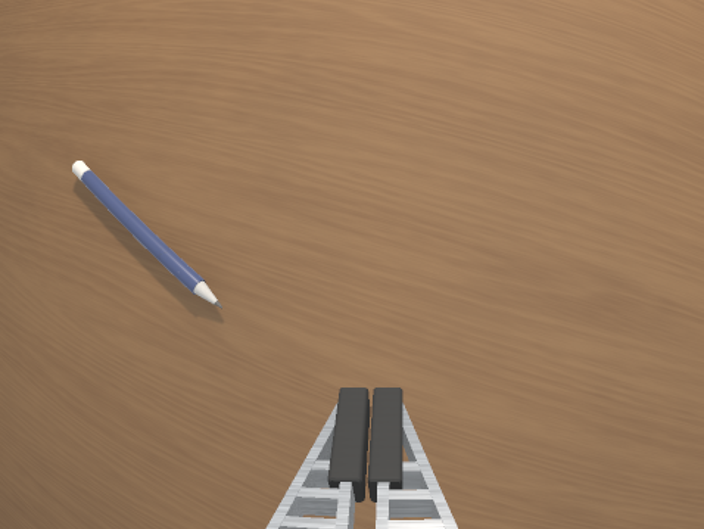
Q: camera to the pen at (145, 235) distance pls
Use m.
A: 0.212 m
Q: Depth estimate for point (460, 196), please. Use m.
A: 0.183 m
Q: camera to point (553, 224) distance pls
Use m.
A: 0.173 m
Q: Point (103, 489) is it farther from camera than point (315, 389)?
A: yep
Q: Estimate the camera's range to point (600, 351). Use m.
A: 0.165 m
